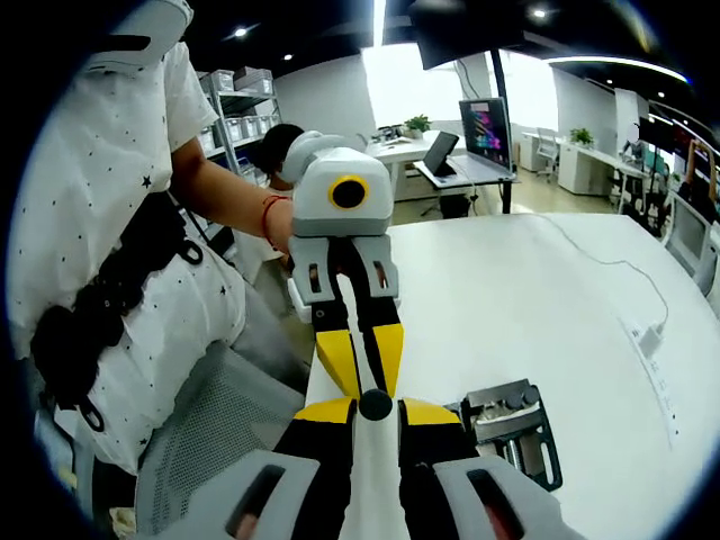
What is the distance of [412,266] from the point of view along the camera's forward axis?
0.504 metres

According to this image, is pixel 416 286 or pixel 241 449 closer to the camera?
pixel 241 449

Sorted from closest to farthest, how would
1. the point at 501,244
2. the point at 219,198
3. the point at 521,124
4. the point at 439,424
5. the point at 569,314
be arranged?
the point at 439,424 < the point at 219,198 < the point at 569,314 < the point at 501,244 < the point at 521,124

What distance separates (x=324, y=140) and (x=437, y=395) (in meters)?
0.312

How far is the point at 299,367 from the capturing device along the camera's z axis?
0.434 metres

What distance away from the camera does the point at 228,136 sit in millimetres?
1436

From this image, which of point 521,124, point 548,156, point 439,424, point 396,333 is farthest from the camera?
point 521,124

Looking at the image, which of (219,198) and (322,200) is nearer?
(322,200)

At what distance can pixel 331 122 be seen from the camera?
3.532m

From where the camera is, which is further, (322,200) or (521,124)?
(521,124)

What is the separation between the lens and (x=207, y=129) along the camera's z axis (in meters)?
1.210

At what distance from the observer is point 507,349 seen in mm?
305

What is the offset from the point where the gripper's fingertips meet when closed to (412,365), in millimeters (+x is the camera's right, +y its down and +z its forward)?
(56, 52, 200)

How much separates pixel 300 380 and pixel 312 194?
36.0 cm

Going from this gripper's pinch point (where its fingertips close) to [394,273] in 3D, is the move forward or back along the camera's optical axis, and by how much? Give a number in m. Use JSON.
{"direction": "forward", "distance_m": 0.057}

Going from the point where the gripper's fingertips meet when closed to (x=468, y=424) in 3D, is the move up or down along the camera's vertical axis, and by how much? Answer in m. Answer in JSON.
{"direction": "down", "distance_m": 0.097}

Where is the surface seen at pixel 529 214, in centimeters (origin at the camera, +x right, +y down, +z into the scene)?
(48.7, -21.8, 59.2)

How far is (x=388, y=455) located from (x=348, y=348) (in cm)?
19.2

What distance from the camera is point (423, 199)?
291.8 centimetres

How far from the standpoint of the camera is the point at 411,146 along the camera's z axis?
6.554ft

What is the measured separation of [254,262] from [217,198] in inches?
23.82

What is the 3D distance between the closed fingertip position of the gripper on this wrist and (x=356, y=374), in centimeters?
1.7

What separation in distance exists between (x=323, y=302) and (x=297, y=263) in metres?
0.036

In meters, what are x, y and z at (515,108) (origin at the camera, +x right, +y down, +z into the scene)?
(2.543, -3.092, 2.725)

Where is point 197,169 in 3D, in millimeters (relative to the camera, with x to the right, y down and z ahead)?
(-264, -177, 262)

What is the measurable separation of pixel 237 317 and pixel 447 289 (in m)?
0.352

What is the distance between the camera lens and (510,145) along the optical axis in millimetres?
520
